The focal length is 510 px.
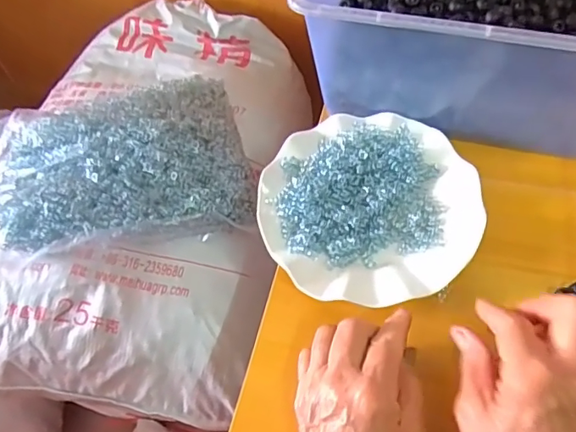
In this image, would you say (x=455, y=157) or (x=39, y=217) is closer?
(x=455, y=157)

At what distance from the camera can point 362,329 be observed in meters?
0.348

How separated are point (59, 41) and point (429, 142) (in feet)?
3.299

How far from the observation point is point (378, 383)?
12.06 inches

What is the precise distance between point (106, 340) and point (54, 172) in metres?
0.178

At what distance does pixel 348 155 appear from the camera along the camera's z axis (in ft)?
1.483

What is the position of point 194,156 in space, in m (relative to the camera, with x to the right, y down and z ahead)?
(-0.097, -0.062, 0.532)

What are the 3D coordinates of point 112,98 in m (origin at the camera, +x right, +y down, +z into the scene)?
(-0.192, -0.128, 0.559)

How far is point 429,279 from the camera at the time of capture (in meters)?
0.394

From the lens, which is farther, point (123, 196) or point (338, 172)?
point (123, 196)

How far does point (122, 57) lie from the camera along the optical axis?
70.0 cm

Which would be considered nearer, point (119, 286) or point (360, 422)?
point (360, 422)

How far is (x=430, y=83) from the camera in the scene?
44.2 cm

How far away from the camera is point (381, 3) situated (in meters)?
0.506

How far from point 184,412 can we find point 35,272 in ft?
0.678

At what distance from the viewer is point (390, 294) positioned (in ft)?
1.287

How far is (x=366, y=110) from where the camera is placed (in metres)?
0.473

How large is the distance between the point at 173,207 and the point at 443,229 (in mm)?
262

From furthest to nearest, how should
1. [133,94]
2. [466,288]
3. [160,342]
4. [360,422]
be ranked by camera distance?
1. [133,94]
2. [160,342]
3. [466,288]
4. [360,422]

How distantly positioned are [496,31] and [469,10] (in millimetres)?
156

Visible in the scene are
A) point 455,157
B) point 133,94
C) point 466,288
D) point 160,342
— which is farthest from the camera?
point 133,94

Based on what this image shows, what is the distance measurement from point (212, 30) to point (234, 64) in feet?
0.205

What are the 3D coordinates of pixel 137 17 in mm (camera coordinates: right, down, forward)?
(-212, -280, 721)
